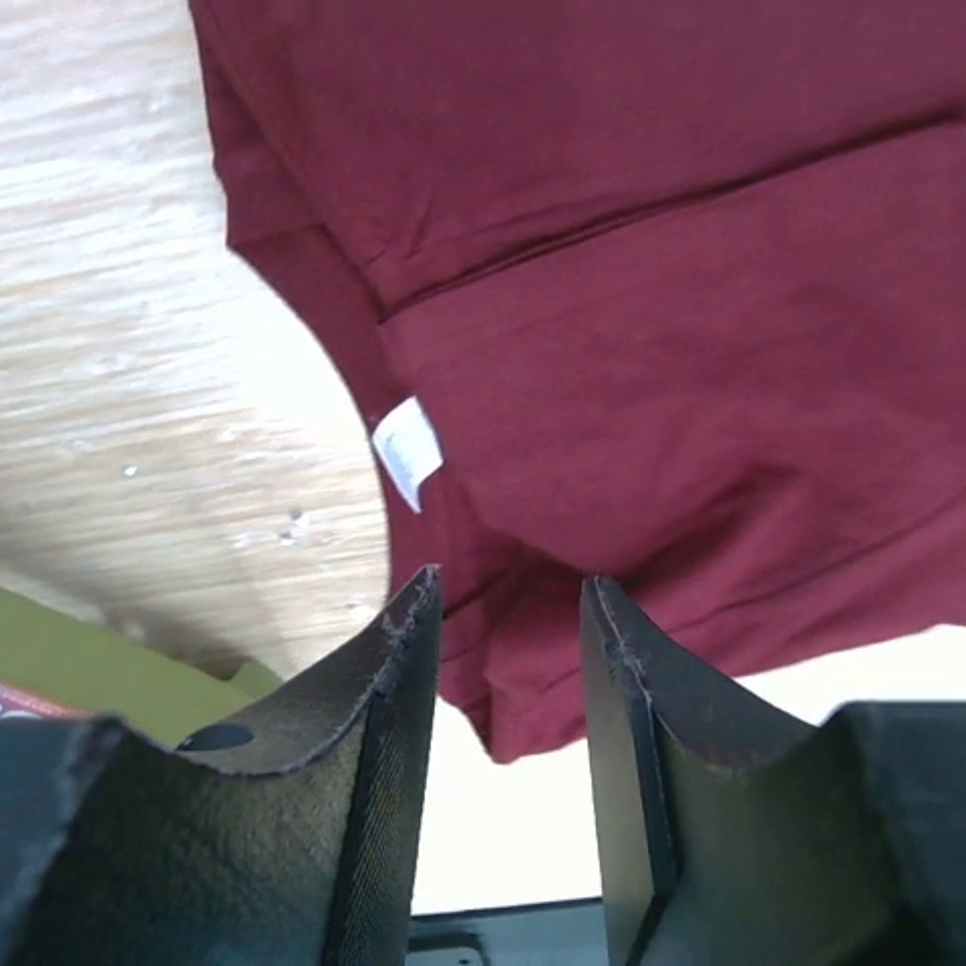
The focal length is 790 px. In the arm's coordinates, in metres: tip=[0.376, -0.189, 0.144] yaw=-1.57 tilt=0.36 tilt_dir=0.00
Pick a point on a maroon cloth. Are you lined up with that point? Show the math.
Maroon cloth: pixel (769, 302)
Where the gripper would land: (518, 356)
Error right in the picture ≈ 0.079 m
Error up in the picture ≈ 0.019 m
Picture right, in the arm's axes = (cos(yaw), sin(yaw)) = (cos(-1.57), sin(-1.57)) = (0.001, -1.000)
Picture up, in the arm's axes = (-sin(yaw), cos(yaw)) = (1.000, 0.001)
Move = error right * picture right + error up * picture up = 0.079 * (0.001, -1.000) + 0.019 * (1.000, 0.001) = (0.019, -0.079) m
New position = tip + move = (0.376, -0.189) + (0.019, -0.079) = (0.395, -0.268) m
Length of the move = sqrt(0.019^2 + (-0.079)^2) = 0.081 m
Lined up (within 0.02 m)? 0.081 >= 0.02, so no
